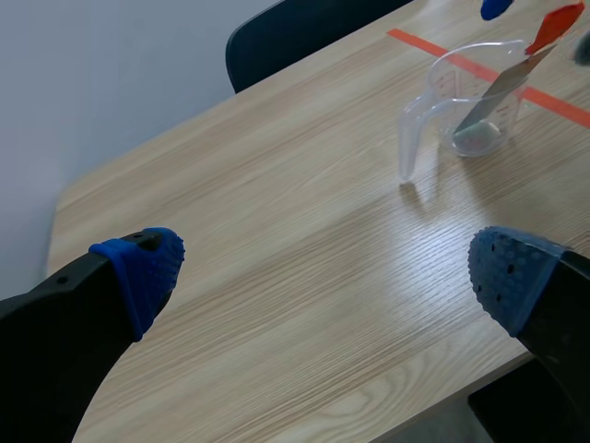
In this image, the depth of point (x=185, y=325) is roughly 15 inches.
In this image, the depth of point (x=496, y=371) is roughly 10 inches.
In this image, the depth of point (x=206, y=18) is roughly 27 inches.
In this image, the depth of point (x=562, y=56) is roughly 18 inches.
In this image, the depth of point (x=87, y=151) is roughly 27 inches.
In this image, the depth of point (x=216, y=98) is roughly 30 inches.
